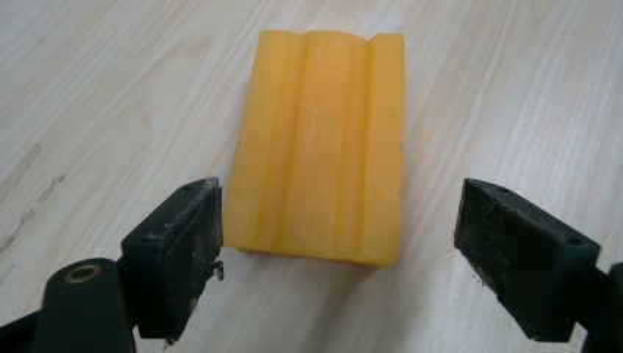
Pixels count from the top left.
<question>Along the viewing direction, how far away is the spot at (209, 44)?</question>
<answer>That's 19.6 centimeters.</answer>
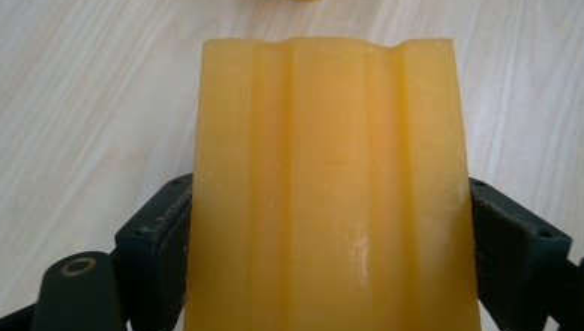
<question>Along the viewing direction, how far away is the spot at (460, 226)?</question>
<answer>That's 7.4 centimeters.</answer>
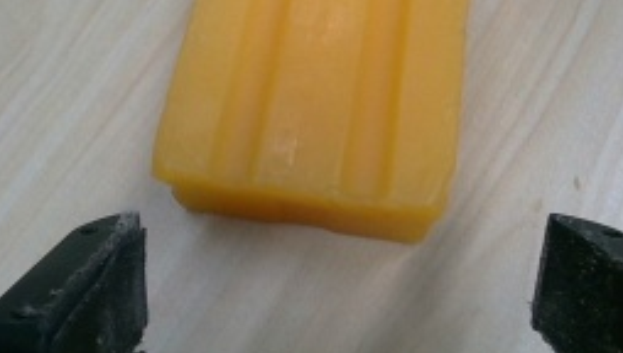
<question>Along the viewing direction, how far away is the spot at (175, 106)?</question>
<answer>That's 12.9 centimeters.</answer>
